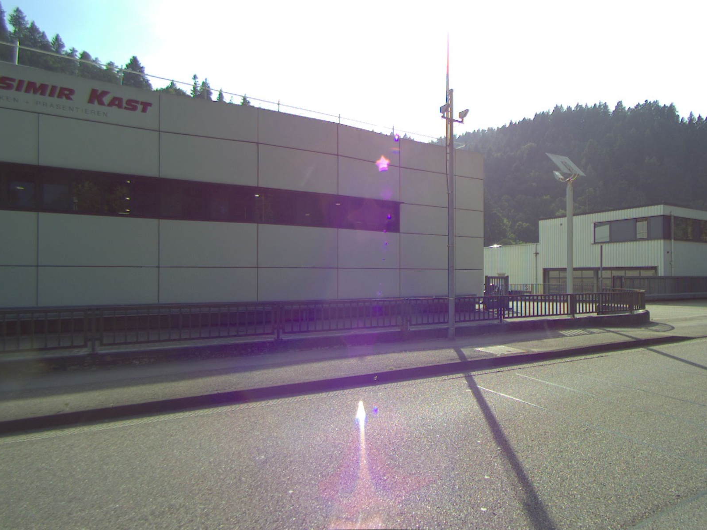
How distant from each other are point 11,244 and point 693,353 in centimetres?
1638

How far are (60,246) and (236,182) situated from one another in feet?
17.2

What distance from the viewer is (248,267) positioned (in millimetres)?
15037

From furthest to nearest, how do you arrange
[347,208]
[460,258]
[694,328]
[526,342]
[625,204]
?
[625,204] > [460,258] > [347,208] > [694,328] > [526,342]

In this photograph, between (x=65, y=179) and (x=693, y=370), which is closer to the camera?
(x=693, y=370)

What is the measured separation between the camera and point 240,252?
49.0ft

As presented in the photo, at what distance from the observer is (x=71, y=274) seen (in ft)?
42.8

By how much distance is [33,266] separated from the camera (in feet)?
41.6

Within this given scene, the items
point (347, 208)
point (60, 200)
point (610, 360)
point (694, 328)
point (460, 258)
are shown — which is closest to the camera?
point (610, 360)

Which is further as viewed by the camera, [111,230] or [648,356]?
[111,230]

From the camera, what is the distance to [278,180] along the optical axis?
15.5 m

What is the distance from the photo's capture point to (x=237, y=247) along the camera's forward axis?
14.9 meters

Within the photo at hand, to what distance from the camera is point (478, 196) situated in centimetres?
2028

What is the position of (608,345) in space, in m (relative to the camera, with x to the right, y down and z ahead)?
(4.91, 1.50, 8.06)

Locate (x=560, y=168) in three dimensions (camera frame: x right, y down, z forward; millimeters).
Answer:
(6037, -2696, 12359)

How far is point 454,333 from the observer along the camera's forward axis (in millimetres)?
8990

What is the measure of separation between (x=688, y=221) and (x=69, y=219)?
36526 mm

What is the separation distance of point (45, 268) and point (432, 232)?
538 inches

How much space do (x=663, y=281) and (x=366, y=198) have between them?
2272cm

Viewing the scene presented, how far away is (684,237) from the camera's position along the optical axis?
29529 mm

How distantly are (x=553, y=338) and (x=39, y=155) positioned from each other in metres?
14.1

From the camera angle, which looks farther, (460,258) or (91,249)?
(460,258)

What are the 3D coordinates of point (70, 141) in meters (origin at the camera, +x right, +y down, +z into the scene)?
(-8.09, -3.42, 13.09)
